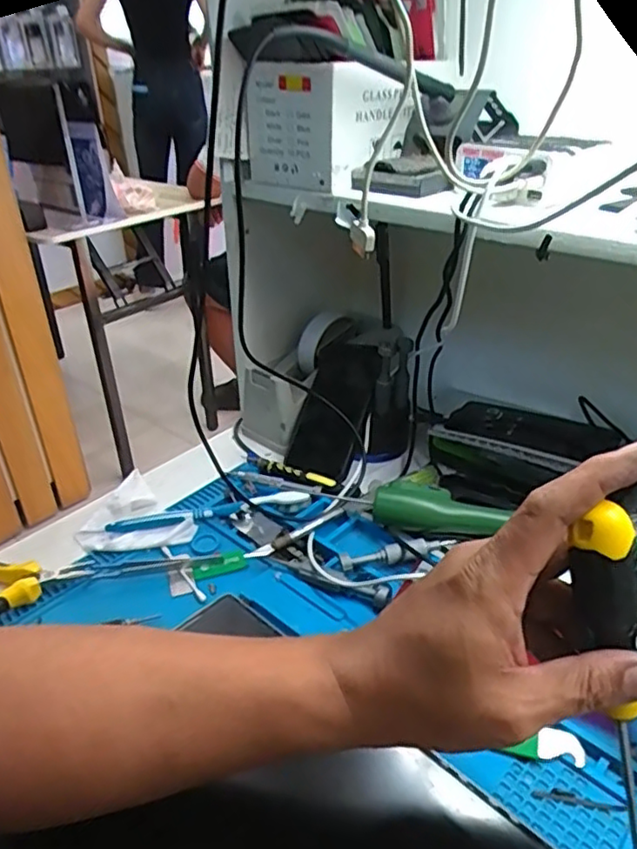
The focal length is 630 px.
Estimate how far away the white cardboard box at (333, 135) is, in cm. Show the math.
Opposite edges: (245, 104), (398, 103)
Actual span ≈ 13.0 cm
Apparent span = √((398 − 245)² + (104 − 103)²) = 153 px
Distance = focal length × actual span ÷ apparent span = 630 × 13.0 ÷ 153 = 53.5 cm
